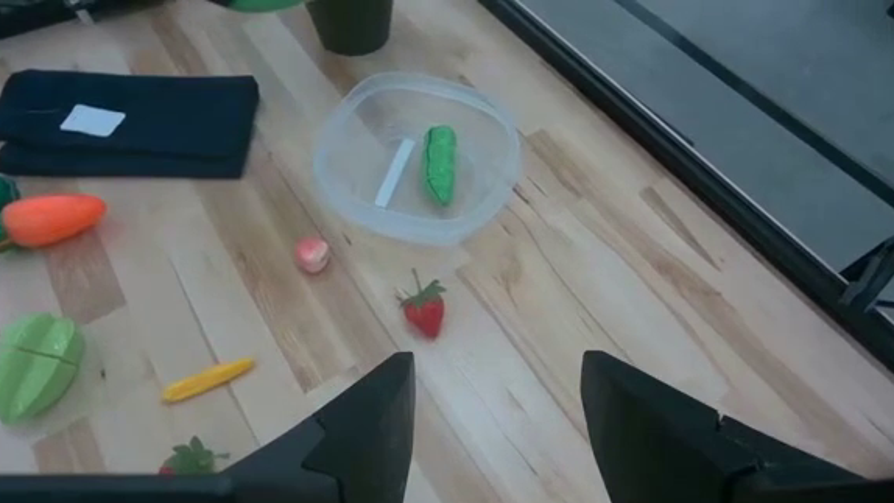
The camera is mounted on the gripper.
In a left-right flipped copy of this picture, which side would the strawberry seen at column 424, row 304 be on relative to the yellow banana seen at column 220, row 374, right or left?
Answer:
left
Listing the strawberry seen at column 424, row 304 and the yellow banana seen at column 220, row 374 by position from left to right, someone accidentally reversed the order. Which ended up first, the strawberry seen at column 424, row 304 or the yellow banana seen at column 220, row 374?
Answer:
the strawberry
